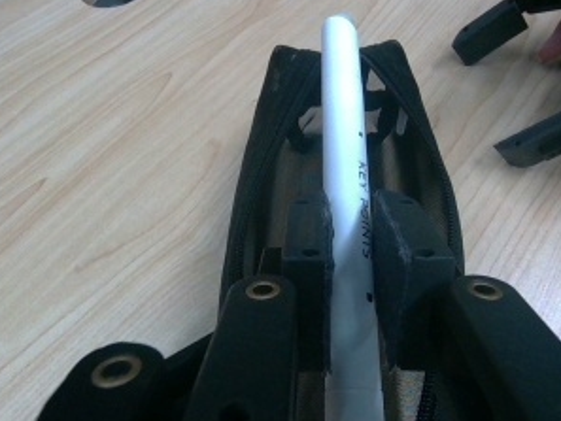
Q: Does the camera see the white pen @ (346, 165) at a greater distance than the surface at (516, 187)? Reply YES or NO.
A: NO
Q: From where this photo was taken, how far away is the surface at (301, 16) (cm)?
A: ~28.8 centimeters
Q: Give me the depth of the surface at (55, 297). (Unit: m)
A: ~0.197 meters
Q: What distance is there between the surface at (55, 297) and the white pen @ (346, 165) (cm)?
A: ~15.7 centimeters
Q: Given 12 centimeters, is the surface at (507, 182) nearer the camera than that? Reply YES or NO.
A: NO
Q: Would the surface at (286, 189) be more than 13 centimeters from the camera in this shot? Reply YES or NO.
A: YES
